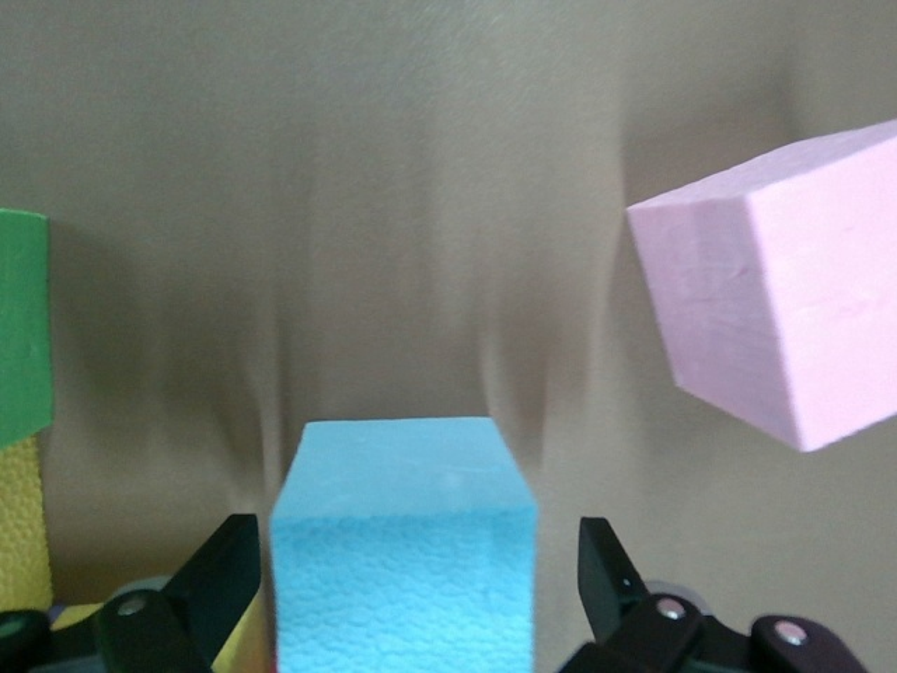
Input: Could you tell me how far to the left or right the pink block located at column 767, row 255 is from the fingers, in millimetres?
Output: right by 78
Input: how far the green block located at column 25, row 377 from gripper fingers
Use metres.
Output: 0.120
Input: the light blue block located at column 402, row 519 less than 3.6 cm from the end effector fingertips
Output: no
